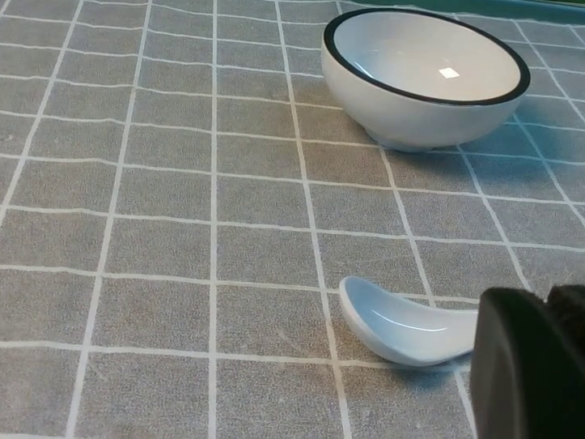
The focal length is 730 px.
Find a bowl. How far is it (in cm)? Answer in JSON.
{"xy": [426, 79], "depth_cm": 43.7}
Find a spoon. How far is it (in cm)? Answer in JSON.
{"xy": [415, 334], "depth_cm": 28.8}
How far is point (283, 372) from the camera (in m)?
0.28
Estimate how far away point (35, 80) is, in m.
0.42
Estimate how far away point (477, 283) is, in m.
0.33
